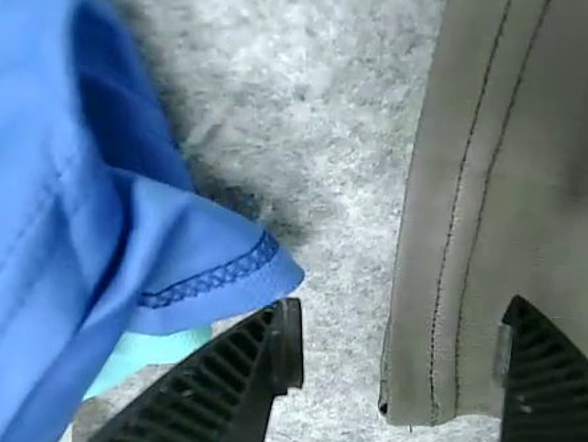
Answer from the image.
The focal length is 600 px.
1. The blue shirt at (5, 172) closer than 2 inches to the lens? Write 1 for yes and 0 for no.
0
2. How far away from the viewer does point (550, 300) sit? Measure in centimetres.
16.6
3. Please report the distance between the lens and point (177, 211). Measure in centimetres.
11.7
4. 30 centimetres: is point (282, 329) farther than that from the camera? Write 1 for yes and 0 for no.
0
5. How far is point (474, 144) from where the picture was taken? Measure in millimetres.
135
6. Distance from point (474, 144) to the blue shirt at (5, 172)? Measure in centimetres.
9.5
